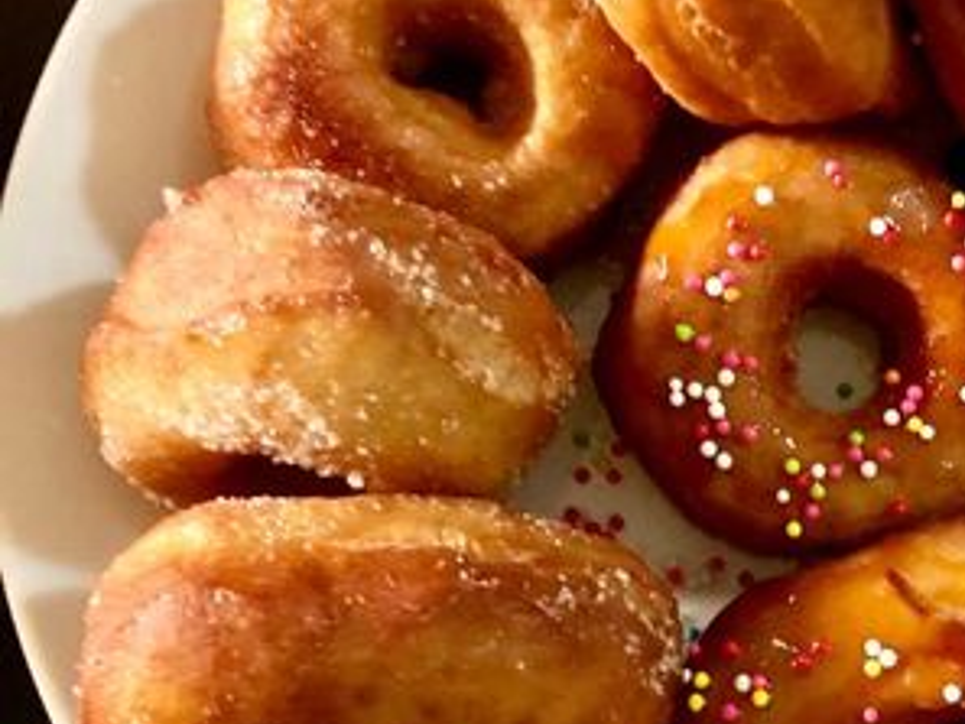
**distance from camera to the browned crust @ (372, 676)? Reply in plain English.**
Approximately 46.8cm.

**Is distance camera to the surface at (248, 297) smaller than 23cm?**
No.

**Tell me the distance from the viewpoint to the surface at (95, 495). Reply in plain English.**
It's roughly 52.5cm from the lens.

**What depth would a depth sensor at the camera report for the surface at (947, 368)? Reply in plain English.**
Estimated at 53.3cm.

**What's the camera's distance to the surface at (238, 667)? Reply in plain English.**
Looks like 46.6cm.

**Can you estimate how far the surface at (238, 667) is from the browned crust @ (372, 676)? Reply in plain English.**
About 1.8cm.

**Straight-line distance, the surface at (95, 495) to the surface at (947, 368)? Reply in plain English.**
Just about 13.4cm.

